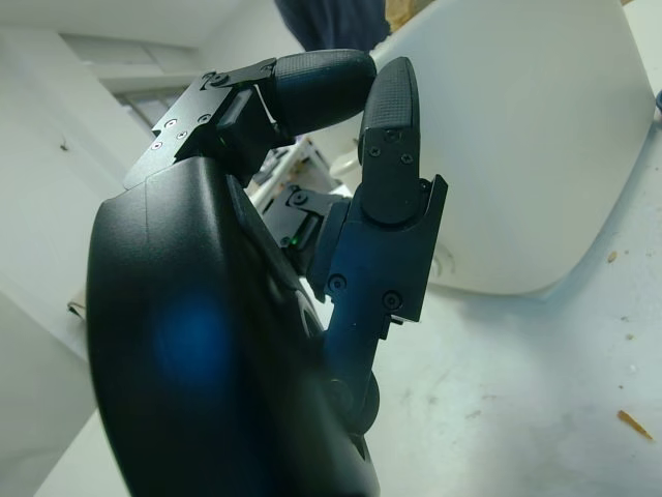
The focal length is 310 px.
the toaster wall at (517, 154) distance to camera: 12.9 centimeters
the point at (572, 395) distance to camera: 12.1 centimeters
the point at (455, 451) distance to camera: 13.3 centimeters
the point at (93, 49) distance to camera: 190.0 centimeters
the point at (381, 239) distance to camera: 7.3 centimeters
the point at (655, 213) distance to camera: 14.8 centimeters
